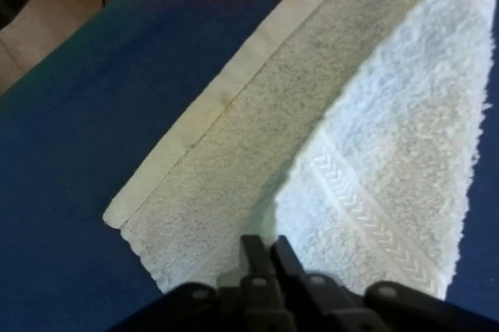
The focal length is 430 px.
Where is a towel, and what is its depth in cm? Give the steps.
Pixel: (316, 152)
Edges: (160, 141), (475, 148)
Span in the image = √((475 − 160)² + (148 − 141)²) = 315 px
Actual span ≈ 15.2 cm
Distance from the camera = focal length × actual span ÷ span in the image = 430 × 15.2 ÷ 315 = 20.7 cm
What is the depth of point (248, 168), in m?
0.22
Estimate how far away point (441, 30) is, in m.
0.19
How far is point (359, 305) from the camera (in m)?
0.12
